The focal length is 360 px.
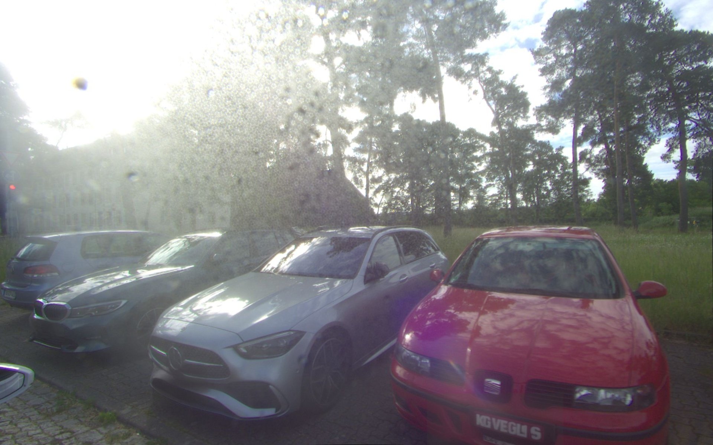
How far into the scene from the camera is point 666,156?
33.8 metres

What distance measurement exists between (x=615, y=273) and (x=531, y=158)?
176 ft

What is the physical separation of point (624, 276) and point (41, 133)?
44399 mm

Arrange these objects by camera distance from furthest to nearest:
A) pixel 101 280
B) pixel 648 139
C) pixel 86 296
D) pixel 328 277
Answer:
pixel 648 139
pixel 101 280
pixel 86 296
pixel 328 277

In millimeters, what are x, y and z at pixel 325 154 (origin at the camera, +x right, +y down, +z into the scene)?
(-987, -2245, 11273)

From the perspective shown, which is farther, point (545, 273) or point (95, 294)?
point (545, 273)

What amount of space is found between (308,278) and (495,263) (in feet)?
8.82

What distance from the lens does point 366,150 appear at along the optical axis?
485 inches

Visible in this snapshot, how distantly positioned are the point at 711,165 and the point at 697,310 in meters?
43.1

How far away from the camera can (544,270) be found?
4608 millimetres

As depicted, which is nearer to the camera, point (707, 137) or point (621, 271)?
point (621, 271)

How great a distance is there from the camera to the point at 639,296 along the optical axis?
2.81m

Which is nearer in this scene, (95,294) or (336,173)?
(95,294)

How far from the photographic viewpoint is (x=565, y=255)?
153 inches

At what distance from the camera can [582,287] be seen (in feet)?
10.0

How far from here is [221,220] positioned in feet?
215

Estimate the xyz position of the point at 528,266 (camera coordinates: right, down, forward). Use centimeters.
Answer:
(224, 47, 477)

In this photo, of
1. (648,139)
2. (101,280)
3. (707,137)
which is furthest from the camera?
(648,139)

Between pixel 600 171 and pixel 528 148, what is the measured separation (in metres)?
9.14

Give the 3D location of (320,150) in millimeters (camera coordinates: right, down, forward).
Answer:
(-1082, -2240, 10713)

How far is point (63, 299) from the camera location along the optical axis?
414 cm

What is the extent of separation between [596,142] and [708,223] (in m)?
22.0

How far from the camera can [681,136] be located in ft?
107
